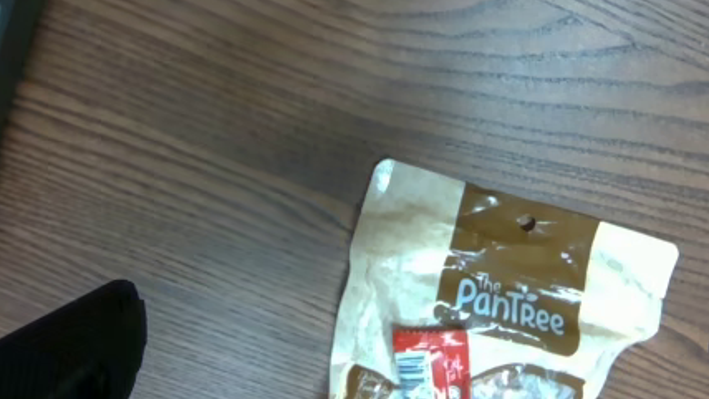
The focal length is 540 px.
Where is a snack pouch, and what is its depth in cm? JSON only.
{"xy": [482, 264], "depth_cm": 25.0}
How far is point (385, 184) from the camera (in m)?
0.256
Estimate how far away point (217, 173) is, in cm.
25.3
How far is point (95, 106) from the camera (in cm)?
24.5
